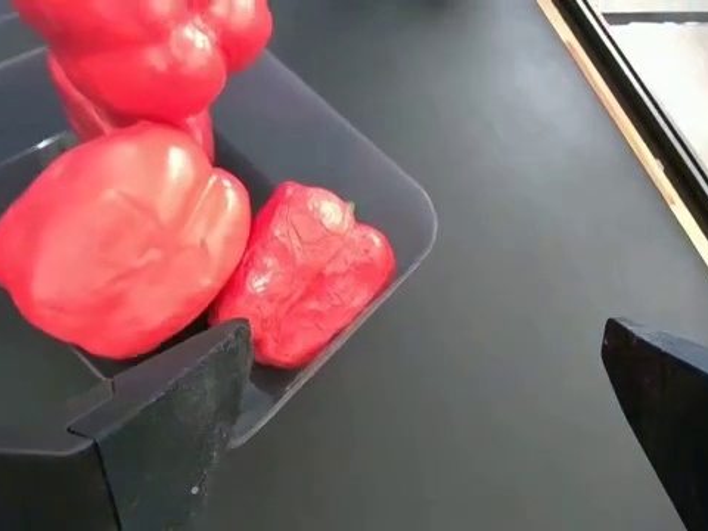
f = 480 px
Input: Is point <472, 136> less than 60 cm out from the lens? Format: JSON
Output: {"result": true}
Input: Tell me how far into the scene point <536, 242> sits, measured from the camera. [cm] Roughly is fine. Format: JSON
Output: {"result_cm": 31}
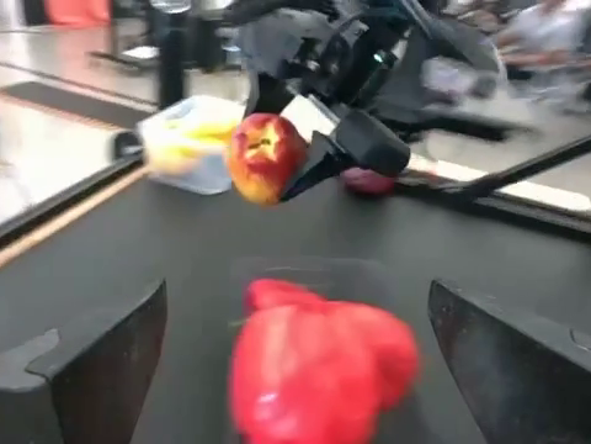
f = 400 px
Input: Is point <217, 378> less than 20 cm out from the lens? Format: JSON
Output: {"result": false}
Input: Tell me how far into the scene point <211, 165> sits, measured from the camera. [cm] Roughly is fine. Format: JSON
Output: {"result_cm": 57}
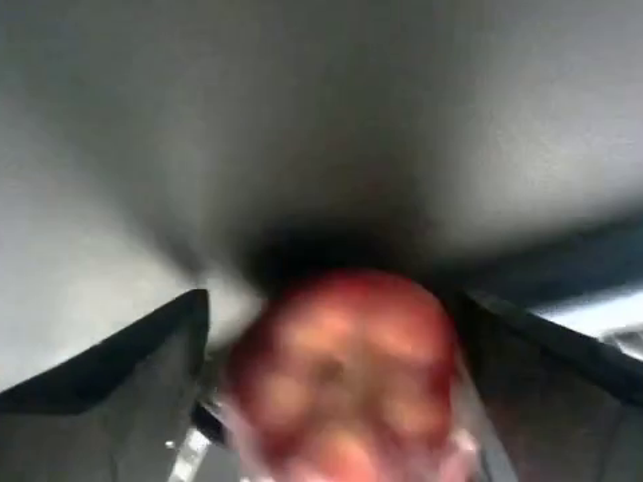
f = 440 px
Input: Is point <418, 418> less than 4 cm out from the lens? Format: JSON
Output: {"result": false}
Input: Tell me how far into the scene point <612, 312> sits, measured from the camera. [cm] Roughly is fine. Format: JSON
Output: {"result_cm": 14}
